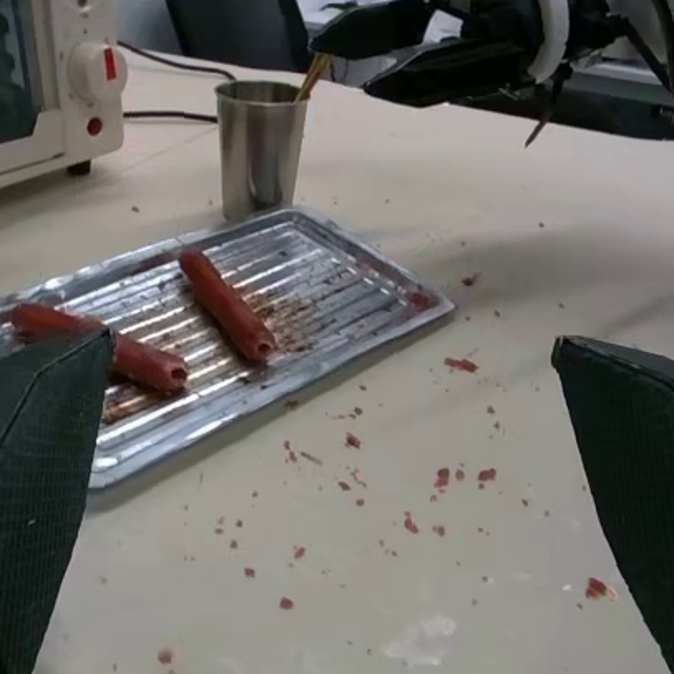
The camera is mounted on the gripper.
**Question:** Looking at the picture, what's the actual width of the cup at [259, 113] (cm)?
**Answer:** about 5.0cm

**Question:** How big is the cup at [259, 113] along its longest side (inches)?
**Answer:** about 3.2in

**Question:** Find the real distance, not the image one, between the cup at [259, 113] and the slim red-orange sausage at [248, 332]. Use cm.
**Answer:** about 16.0cm

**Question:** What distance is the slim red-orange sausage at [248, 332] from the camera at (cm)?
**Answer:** about 30.3cm

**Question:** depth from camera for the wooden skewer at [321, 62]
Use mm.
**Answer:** about 367mm

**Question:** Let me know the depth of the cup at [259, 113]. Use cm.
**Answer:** about 39.6cm

